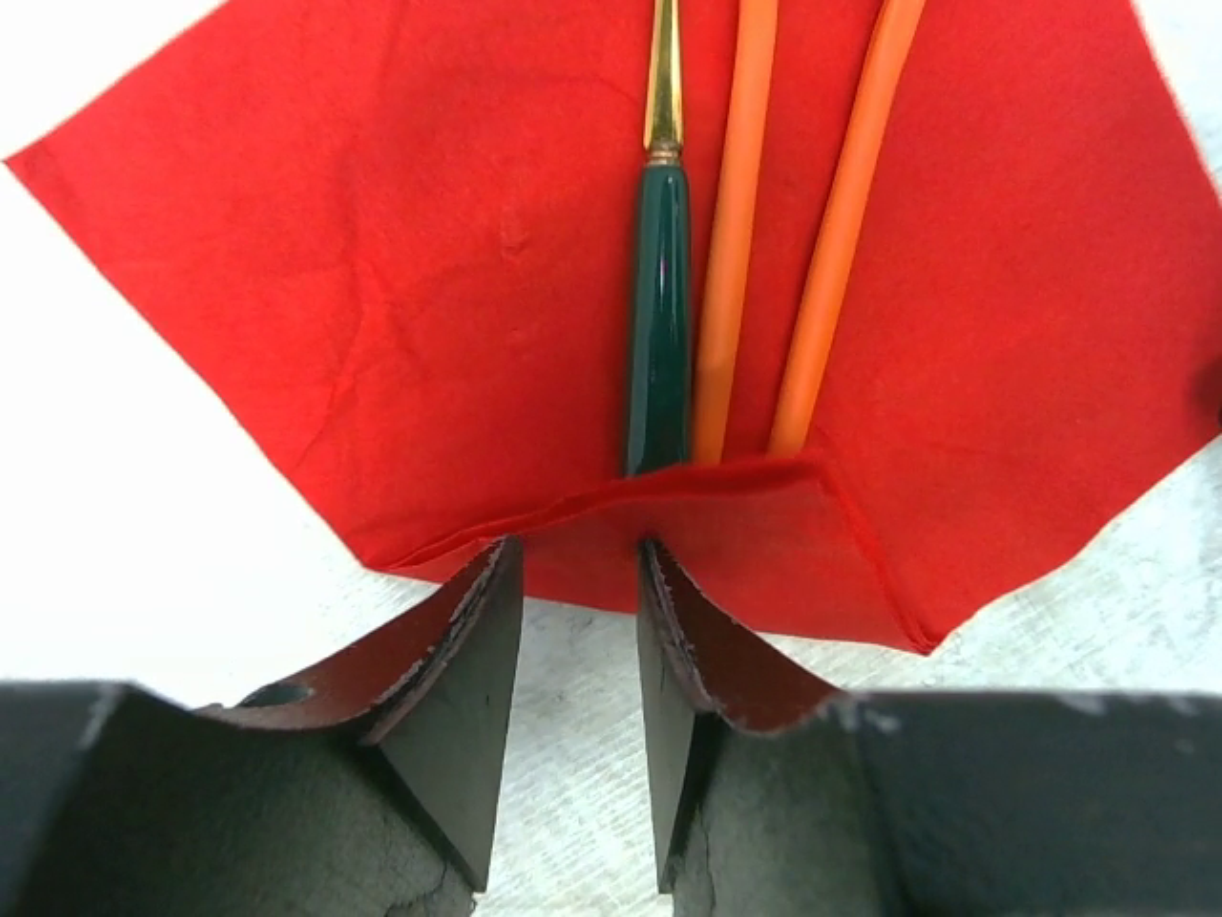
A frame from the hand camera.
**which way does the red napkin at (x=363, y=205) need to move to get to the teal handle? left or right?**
Right.

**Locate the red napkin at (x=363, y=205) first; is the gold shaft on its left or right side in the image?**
Right.

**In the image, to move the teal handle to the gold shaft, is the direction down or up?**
Up.

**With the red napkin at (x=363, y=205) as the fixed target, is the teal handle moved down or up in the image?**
Up.

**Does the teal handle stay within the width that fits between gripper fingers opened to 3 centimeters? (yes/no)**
Yes.

